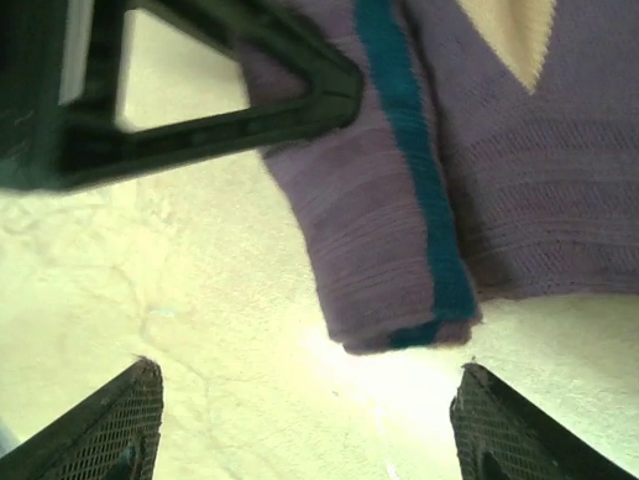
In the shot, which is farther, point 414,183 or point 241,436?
point 241,436

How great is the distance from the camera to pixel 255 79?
0.126 meters

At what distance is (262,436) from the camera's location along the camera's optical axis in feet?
0.605

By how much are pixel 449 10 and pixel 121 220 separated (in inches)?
6.68

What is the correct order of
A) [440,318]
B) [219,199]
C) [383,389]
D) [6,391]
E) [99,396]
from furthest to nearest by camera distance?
[6,391] > [219,199] > [383,389] > [440,318] > [99,396]

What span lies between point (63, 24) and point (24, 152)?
0.081 feet

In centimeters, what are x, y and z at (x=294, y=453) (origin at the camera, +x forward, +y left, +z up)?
(17.6, 0.9, -7.6)

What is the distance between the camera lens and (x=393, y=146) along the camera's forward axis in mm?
123

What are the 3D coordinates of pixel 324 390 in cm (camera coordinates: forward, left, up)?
(16.7, -0.2, -5.1)

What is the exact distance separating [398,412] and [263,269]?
0.222ft

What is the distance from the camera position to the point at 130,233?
225 millimetres

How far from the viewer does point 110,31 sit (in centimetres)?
9.2

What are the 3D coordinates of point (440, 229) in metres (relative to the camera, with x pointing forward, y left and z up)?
(0.118, -0.029, 0.003)

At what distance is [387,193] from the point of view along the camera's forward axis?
0.393ft

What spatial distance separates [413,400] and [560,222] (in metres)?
0.067

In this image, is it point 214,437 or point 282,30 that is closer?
point 282,30

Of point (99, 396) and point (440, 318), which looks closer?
point (99, 396)

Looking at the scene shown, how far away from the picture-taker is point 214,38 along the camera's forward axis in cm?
13.3

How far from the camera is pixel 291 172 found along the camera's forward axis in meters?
0.134

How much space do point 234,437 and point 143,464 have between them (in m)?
0.109

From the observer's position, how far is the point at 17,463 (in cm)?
6.0

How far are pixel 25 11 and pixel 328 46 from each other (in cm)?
6.6

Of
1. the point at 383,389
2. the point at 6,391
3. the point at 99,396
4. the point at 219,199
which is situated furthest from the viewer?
the point at 6,391
